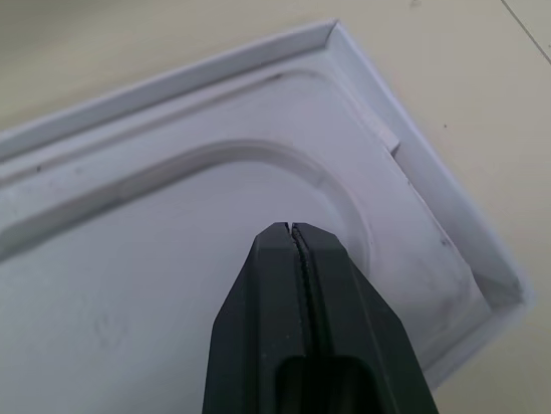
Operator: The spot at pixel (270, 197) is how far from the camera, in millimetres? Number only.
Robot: 107
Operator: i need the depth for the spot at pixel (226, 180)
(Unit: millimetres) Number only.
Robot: 105
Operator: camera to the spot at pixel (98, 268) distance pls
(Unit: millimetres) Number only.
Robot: 90
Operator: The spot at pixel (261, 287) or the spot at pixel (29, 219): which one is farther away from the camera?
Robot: spot at pixel (29, 219)
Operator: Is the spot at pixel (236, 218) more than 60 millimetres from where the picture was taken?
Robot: Yes.
